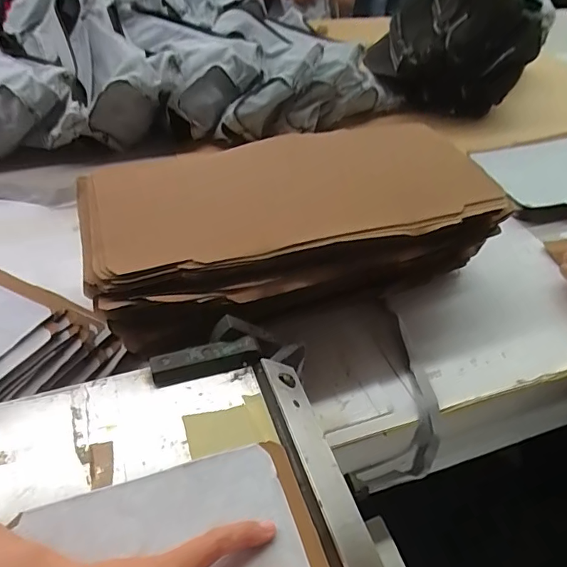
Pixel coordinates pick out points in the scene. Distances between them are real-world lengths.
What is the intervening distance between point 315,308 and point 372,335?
0.086 m

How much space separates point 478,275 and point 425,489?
52.6cm

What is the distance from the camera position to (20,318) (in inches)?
18.34

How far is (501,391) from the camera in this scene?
19.93 inches

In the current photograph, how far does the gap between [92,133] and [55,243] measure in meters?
0.204

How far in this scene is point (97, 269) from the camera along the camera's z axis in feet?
1.341

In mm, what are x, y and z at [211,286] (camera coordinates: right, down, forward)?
(-64, 3, 417)

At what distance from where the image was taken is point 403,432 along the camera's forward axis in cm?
48.1

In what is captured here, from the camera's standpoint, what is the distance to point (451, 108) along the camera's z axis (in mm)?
971

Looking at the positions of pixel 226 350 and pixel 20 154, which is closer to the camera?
pixel 226 350

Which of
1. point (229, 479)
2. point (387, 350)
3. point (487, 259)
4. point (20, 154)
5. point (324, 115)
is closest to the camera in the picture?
point (229, 479)

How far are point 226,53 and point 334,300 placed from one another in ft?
1.783

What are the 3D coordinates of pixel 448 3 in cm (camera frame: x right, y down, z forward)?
(34.6, -58.7, 99.1)

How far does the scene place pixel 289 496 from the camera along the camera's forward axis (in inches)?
12.12

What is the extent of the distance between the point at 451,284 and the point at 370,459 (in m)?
0.266

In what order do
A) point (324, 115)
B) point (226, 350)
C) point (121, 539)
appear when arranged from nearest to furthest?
point (121, 539), point (226, 350), point (324, 115)

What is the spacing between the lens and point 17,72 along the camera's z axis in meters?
0.724

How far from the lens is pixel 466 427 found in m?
0.526

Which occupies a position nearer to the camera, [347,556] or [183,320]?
[347,556]

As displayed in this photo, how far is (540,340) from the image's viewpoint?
1.846 feet

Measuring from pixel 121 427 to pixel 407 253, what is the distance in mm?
319

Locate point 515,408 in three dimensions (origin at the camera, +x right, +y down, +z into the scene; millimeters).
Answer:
(262, 141, 533)

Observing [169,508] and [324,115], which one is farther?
[324,115]
